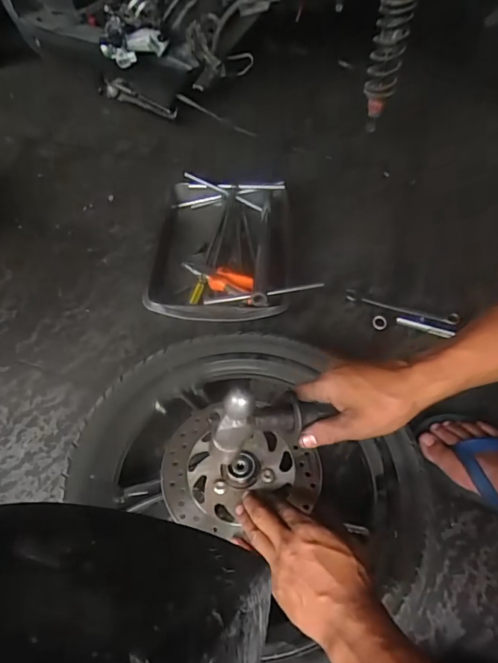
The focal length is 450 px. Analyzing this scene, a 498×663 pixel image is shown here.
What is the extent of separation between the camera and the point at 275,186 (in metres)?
0.871

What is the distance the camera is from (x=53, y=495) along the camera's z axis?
578 millimetres

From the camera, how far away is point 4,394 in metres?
0.668

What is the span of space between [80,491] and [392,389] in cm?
37.5

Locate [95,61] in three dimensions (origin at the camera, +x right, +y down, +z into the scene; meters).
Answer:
(-0.353, -0.618, 1.048)

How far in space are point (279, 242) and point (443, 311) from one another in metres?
0.296

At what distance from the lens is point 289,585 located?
0.398 meters

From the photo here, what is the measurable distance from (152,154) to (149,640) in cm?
107.2

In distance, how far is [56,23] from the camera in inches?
42.06

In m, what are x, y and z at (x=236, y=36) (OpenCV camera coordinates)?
(-0.030, -0.643, 1.017)

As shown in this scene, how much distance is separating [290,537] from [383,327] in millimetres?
423

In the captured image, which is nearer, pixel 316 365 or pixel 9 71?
pixel 316 365

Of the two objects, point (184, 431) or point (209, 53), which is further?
point (209, 53)

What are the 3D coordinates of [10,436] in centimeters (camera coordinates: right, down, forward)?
(-34.9, 15.5, 63.0)

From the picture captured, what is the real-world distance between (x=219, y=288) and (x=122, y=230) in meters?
0.282

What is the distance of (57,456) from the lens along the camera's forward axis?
611 mm

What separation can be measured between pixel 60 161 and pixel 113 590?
111.9 cm

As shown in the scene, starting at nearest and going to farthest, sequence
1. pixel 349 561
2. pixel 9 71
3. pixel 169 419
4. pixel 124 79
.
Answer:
pixel 349 561 → pixel 169 419 → pixel 124 79 → pixel 9 71

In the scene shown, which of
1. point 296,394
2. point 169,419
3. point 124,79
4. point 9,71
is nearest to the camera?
point 296,394

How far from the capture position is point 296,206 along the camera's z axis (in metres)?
0.866

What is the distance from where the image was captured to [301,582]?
0.390 meters

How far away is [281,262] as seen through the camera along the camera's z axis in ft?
2.564

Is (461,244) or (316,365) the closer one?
(316,365)
